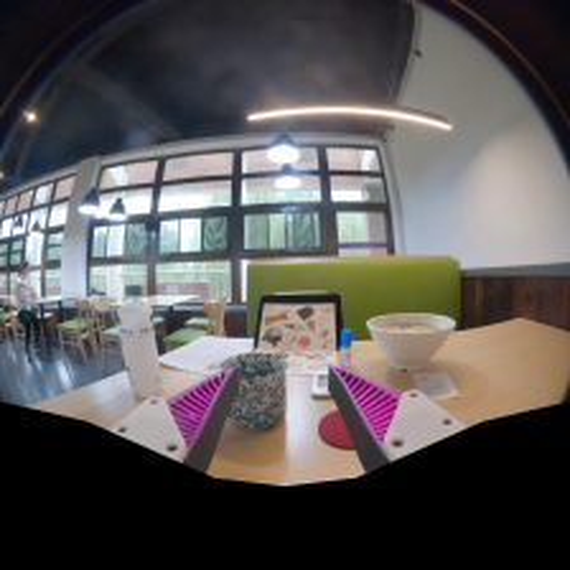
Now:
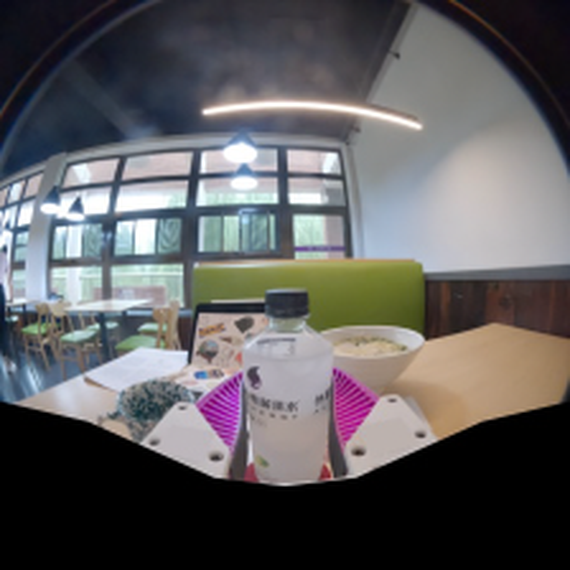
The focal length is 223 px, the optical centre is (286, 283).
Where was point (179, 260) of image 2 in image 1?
[225, 258]
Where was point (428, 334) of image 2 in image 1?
[463, 326]
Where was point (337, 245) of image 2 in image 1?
[379, 242]
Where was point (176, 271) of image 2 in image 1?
[220, 268]
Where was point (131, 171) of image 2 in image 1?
[171, 172]
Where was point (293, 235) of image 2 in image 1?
[337, 232]
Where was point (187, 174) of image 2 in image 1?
[229, 174]
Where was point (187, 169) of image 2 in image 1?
[228, 169]
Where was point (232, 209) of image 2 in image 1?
[277, 208]
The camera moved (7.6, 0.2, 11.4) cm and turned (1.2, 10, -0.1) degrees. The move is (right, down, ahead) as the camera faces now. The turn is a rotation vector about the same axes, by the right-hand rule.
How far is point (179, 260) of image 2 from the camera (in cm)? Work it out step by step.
Same point in image 1: (225, 258)
Lens distortion: too large to triangulate
Depth ≈ 283.8 cm
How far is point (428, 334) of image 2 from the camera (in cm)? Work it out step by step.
Same point in image 1: (463, 326)
Lens distortion: too large to triangulate
Depth ≈ 104.6 cm
